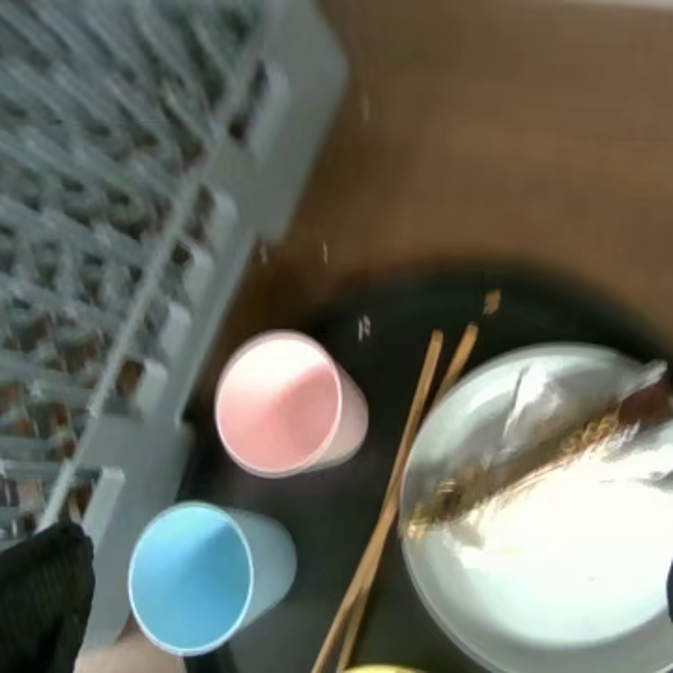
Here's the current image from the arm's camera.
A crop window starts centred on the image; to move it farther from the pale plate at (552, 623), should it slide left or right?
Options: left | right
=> left
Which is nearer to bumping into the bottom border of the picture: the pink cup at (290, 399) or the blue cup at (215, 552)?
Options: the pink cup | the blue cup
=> the blue cup
